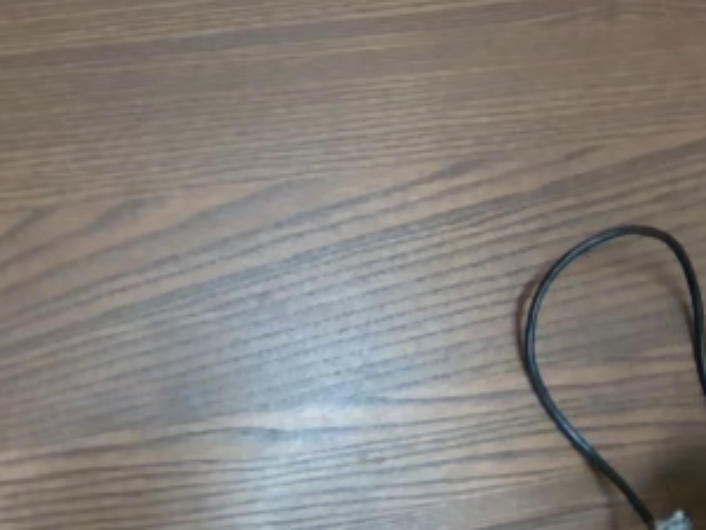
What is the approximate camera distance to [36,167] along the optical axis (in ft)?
1.283

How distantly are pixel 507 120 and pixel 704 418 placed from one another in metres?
0.194

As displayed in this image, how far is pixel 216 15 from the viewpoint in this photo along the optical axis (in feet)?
1.423

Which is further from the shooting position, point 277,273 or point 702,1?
point 702,1

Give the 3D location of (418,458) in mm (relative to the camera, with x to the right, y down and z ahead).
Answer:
(32, 97, 383)

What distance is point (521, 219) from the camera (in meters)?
0.430

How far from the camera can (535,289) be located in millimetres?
420

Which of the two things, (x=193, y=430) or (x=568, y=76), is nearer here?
(x=193, y=430)

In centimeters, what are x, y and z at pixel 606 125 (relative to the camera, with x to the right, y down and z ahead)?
(14.5, -8.0, 45.6)

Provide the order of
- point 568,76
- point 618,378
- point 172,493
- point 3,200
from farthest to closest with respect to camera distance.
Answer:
point 568,76
point 618,378
point 3,200
point 172,493

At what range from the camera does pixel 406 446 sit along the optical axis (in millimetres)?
384

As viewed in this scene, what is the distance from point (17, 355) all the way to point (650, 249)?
0.343m

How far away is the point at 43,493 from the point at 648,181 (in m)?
0.366

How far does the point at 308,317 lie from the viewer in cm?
39.4

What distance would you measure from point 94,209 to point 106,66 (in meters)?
0.083

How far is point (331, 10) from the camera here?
447 mm

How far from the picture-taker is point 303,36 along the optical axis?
1.442 feet

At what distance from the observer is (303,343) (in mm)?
390

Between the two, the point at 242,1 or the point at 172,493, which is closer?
the point at 172,493

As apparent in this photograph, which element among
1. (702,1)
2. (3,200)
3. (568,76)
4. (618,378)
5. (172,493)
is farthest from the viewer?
(702,1)

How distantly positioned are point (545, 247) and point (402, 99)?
0.115m

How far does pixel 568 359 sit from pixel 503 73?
0.169m

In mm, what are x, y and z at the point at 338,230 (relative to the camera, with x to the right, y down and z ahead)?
(-8, -18, 410)
